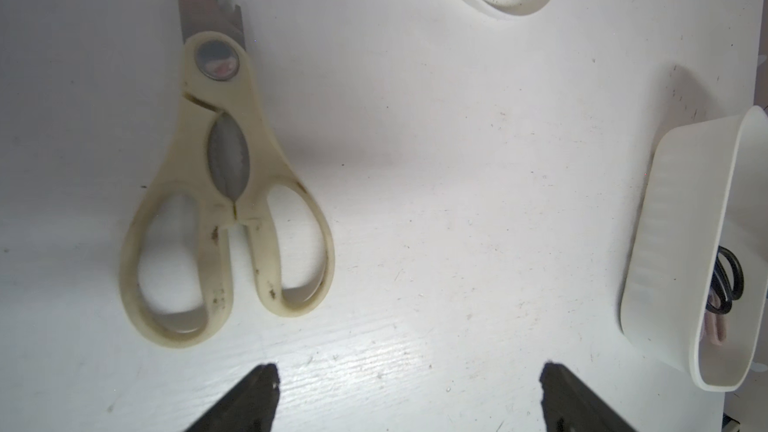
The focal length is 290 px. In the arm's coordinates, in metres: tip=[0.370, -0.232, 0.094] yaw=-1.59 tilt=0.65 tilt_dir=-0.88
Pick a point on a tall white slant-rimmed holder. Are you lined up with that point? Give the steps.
Tall white slant-rimmed holder: pixel (717, 175)
Spot straight below the gripper: (341, 299)
Gap right in the picture ≈ 0.307 m
Gap up in the picture ≈ 0.067 m
Picture right, in the arm's axes = (cos(yaw), sin(yaw)) = (cos(-1.59), sin(-1.59)) = (-0.019, -1.000)
Picture up, in the arm's axes = (-sin(yaw), cos(yaw)) = (1.000, -0.019)
Move = gap right × picture right + gap up × picture up = 0.307 × (-0.019, -1.000) + 0.067 × (1.000, -0.019) = (0.061, -0.308) m
Target = tip + move = (0.370, -0.232) + (0.061, -0.308) = (0.431, -0.540) m
Distance to move = √(0.061² + (-0.308)²) = 0.314 m
Lined up (within 0.02 m)? 0.314 ≥ 0.02, so no
